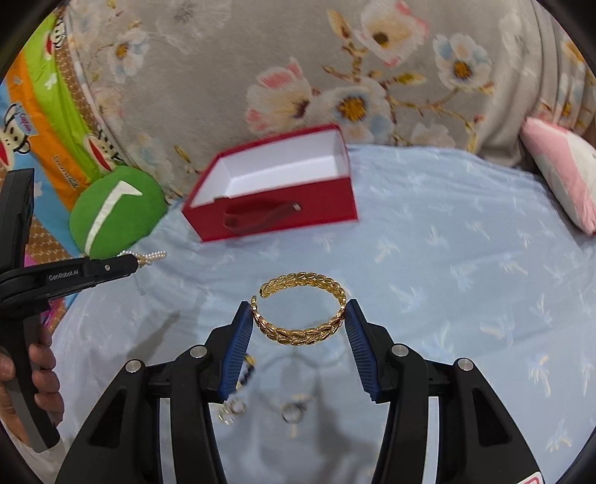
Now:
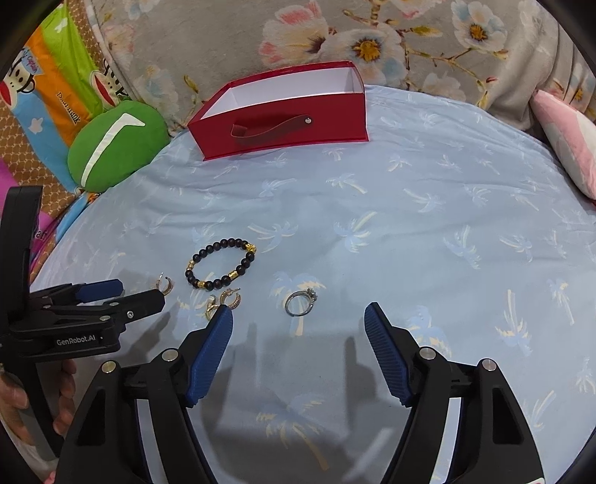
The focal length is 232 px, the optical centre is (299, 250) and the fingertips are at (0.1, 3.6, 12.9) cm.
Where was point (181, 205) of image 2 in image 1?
[183, 300]
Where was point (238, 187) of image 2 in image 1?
[234, 286]
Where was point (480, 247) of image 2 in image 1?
[459, 344]
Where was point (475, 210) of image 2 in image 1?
[461, 298]
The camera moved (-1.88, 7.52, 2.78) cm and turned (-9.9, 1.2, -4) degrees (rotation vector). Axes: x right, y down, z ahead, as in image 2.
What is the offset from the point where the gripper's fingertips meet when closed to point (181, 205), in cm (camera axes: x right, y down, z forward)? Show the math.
Same point in image 1: (183, 300)
Lens distortion: too large to triangulate
Depth ≈ 30.1 cm
Right of the camera ≈ -17.2 cm
Down from the camera ≈ -6.5 cm
From the fingertips = (right, down, depth) - fingertips = (-17.2, -6.5, 30.1) - (0.1, 3.6, 12.9) = (-17.3, -10.1, 17.2) cm
Between the fingers? no
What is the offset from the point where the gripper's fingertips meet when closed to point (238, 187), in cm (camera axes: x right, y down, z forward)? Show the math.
Same point in image 1: (234, 286)
Lens distortion: too large to triangulate
Depth ≈ 30.5 cm
Right of the camera ≈ -8.5 cm
Down from the camera ≈ -8.7 cm
From the fingertips = (right, down, depth) - fingertips = (-8.5, -8.7, 30.5) - (0.1, 3.6, 12.9) = (-8.6, -12.3, 17.6) cm
Between the fingers? no
